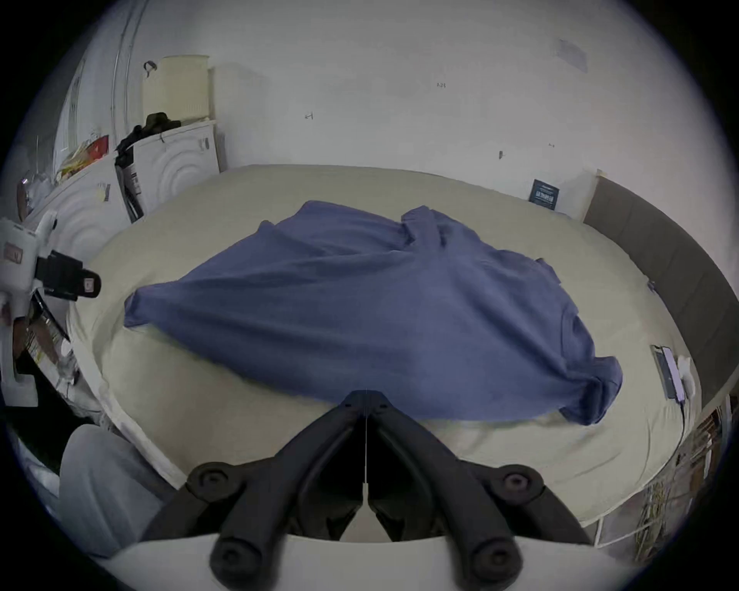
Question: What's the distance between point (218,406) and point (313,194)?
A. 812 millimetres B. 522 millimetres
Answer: B

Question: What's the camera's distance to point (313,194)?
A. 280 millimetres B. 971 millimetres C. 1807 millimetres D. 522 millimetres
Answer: D

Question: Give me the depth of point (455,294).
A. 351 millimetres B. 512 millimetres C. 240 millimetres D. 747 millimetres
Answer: C

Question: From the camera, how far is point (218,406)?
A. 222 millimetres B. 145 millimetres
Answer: B

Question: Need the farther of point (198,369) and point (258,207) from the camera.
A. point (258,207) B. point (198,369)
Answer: A

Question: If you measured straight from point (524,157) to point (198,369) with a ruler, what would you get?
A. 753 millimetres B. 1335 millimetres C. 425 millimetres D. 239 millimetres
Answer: B

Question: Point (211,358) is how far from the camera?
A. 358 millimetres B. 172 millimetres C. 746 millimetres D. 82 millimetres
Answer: B

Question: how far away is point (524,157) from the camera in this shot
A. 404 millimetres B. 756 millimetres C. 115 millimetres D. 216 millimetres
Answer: B

